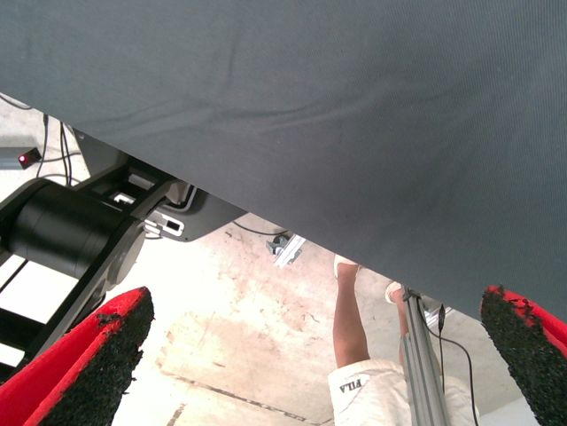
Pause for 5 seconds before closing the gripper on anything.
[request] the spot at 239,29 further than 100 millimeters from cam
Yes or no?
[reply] yes
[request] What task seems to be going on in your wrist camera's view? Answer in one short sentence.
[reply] The gripper is held open over a surface covered in dark grey fabric, with nothing grasped yet.
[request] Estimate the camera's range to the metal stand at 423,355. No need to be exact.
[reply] 933 millimeters
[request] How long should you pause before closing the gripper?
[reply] You should pause for 5 seconds before closing the gripper.
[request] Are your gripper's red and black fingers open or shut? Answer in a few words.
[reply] Wide open
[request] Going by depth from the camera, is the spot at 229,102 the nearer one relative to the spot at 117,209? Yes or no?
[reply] yes
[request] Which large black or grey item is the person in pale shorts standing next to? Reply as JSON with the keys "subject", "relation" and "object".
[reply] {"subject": "person in pale shorts", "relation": "next to", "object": "surface covered in dark grey fabric"}
